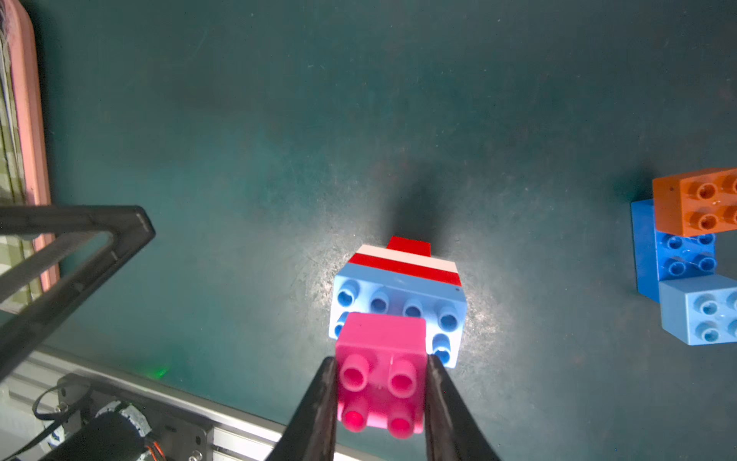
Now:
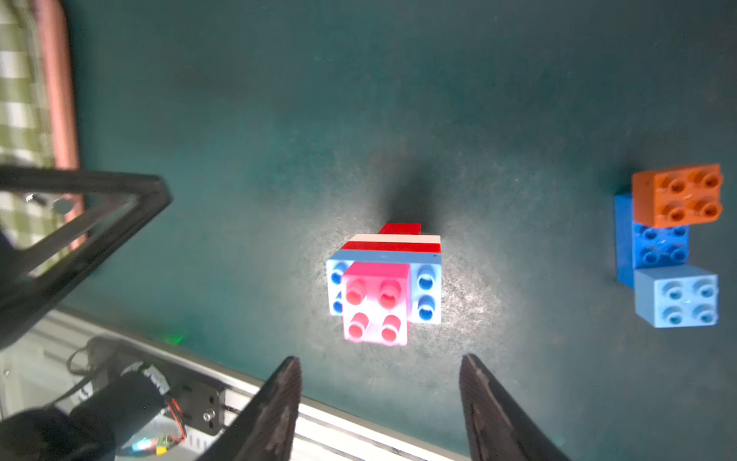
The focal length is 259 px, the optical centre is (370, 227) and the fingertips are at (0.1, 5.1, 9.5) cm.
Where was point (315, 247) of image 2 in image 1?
[311, 268]
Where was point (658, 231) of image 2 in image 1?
[683, 239]
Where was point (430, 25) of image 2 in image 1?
[429, 28]
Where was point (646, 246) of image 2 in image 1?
[670, 256]
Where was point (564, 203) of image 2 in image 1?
[578, 212]
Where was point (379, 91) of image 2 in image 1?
[377, 100]
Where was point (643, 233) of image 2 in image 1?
[666, 242]
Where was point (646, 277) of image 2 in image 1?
[675, 289]
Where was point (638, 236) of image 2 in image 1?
[661, 246]
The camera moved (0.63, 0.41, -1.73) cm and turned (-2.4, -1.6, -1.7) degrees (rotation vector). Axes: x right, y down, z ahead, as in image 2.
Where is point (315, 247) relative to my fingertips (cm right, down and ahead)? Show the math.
In image 1: (311, 268)
Lens distortion: small
Without the rotation = (311, 268) rotated by (2.4, 1.6, 1.7) degrees = (318, 255)
Shift in y = 255 − 247 = 8 px, too small to triangulate
Depth by eye ≈ 25.4 cm
Right of the camera = (x − centre x) × depth ÷ focal length = (315 − 370) × 25.4 ÷ 259 = -5.4 cm
Down from the camera = (y − centre y) × depth ÷ focal length = (247 − 227) × 25.4 ÷ 259 = 2.0 cm
From the fingertips = (right, down, depth) − fingertips = (-5.4, 2.0, 25.4) − (0.1, 5.1, 9.5) = (-5.5, -3.1, 15.9) cm
Would the fingertips close on that exact spot? no
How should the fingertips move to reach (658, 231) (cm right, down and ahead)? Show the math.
In image 1: (683, 239)
Lens distortion: small
Without the rotation = (683, 239) rotated by (2.4, 1.6, 1.7) degrees = (700, 238)
Shift in x = 700 − 658 = 42 px
Pixels from centre = 700 − 370 = 330 px
Depth = (focal length × move right − pixels from centre × move ahead) ÷ shift = (259 × 0.63 − 330 × (-1.73)) ÷ 42 = (163.17 − (-570.9)) ÷ 42 = 734.07 ÷ 42 = 17.5 cm
Right of the camera = (x − centre x) × depth ÷ focal length = (658 − 370) × 17.5 ÷ 259 = 19.5 cm
Down from the camera = (y − centre y) × depth ÷ focal length = (231 − 227) × 17.5 ÷ 259 = 0.3 cm
From the fingertips = (right, down, depth) − fingertips = (19.5, 0.3, 17.5) − (0.1, 5.1, 9.5) = (19.4, -4.8, 8.0) cm
Would the fingertips close on that exact spot? no
